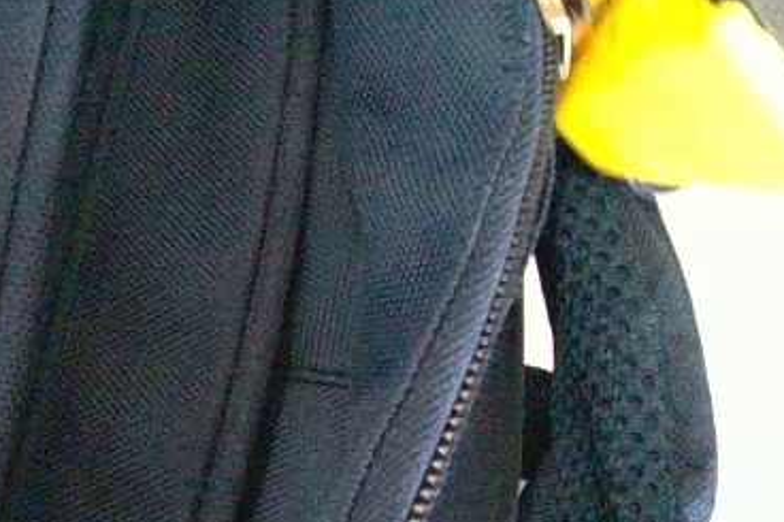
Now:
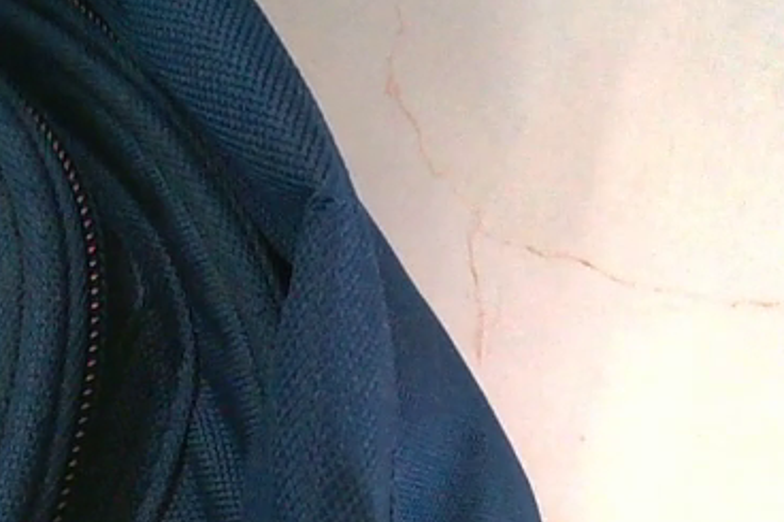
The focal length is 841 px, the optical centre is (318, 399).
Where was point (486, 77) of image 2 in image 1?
hidden
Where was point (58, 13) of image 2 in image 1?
out of view
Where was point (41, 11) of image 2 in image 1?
out of view
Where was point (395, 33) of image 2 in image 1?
out of view
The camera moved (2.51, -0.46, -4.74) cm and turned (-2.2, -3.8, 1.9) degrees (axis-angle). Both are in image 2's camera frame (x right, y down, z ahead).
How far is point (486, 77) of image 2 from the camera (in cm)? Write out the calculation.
Match in image 1: hidden, so can't triangulate
Estimated depth ≈ 24.8 cm
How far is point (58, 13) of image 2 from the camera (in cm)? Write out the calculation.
Match in image 1: out of view, so can't triangulate
Estimated depth ≈ 17.3 cm
